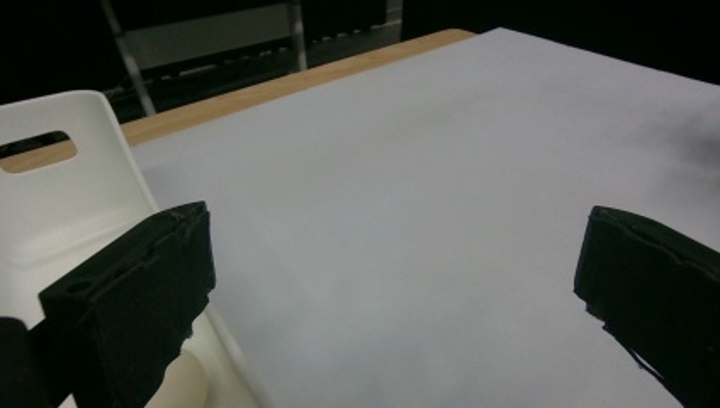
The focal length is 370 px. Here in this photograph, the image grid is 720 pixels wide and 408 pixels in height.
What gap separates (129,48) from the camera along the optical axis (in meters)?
1.428

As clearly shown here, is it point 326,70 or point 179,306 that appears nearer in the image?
point 179,306

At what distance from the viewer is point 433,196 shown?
30.2cm

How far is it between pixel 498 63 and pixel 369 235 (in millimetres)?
383

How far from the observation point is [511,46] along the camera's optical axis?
568 mm

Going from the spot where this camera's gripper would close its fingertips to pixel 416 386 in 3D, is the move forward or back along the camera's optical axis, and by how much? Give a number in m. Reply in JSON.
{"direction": "forward", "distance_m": 0.074}

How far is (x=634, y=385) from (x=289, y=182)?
0.263 meters

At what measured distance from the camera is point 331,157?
34.4 centimetres

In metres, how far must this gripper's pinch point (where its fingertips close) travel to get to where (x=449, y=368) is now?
0.119

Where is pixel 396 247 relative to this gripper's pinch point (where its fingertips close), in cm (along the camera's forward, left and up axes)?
(14.6, -1.6, -2.3)

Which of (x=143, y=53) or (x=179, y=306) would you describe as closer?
(x=179, y=306)

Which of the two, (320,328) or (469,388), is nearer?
(469,388)

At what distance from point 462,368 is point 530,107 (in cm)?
32.8

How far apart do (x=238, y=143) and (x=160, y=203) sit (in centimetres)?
9.8

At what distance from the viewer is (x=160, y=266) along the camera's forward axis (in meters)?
0.068

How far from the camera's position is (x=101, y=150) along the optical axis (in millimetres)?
252

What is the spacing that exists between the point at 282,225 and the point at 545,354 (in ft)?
0.619

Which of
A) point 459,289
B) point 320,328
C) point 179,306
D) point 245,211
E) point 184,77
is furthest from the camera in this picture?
point 184,77

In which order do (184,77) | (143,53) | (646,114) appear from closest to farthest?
(646,114)
(143,53)
(184,77)

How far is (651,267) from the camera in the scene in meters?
0.067

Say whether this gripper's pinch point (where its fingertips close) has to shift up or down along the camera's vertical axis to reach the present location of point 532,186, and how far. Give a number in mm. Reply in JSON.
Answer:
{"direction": "up", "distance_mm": 23}

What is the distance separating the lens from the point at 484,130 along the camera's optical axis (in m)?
0.381

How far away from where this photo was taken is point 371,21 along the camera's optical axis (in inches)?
100.33

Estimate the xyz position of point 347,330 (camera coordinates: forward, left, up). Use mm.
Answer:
(211, 7, -72)

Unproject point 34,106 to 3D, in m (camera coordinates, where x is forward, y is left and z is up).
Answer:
(0.223, 0.198, 0.060)

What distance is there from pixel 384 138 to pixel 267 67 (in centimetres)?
202.9

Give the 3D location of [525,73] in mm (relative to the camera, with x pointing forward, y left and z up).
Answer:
(491, -221, 175)
